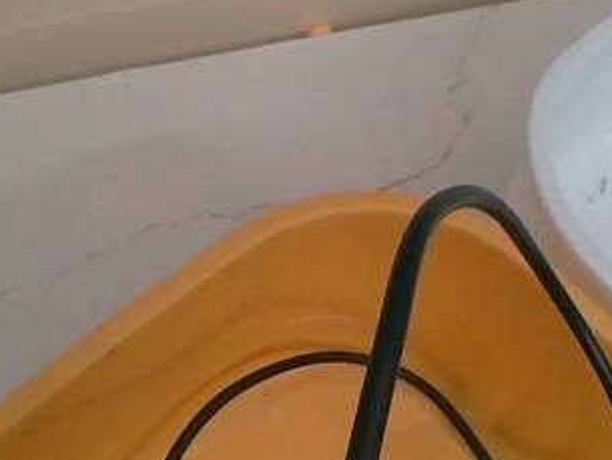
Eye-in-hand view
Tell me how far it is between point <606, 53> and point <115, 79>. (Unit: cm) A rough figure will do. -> About 15cm, straight-line.
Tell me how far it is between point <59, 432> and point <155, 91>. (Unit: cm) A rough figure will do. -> About 14cm, straight-line.
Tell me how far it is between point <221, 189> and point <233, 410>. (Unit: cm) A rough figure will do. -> About 8cm, straight-line.
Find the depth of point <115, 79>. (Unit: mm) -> I'd estimate 264mm.
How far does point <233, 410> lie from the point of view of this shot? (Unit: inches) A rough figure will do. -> Depth: 8in.
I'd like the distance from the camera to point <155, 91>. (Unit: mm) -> Looks like 265mm.
